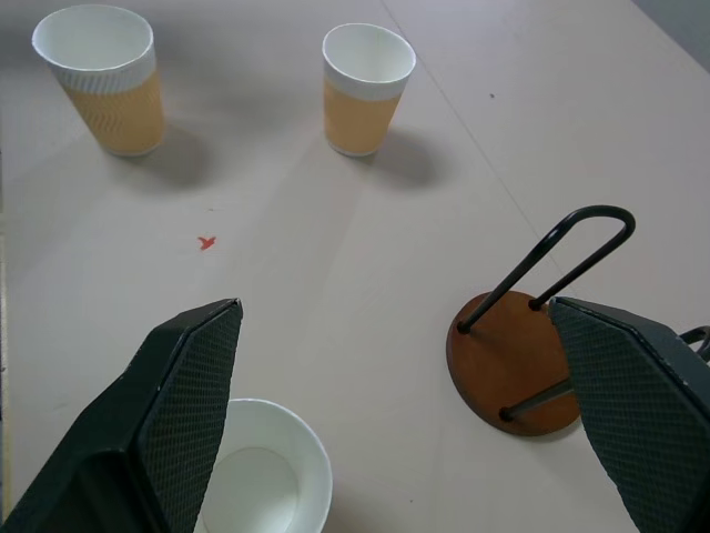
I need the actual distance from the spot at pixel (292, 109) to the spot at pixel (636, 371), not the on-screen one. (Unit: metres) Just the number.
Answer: 0.384
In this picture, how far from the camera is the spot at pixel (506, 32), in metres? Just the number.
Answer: 0.543
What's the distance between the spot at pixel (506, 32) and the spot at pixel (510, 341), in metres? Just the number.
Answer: 0.423
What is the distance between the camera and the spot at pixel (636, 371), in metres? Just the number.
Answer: 0.073
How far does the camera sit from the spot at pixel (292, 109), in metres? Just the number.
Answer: 0.404
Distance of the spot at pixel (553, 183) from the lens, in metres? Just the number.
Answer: 0.420
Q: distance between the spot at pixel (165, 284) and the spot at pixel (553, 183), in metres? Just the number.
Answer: 0.355
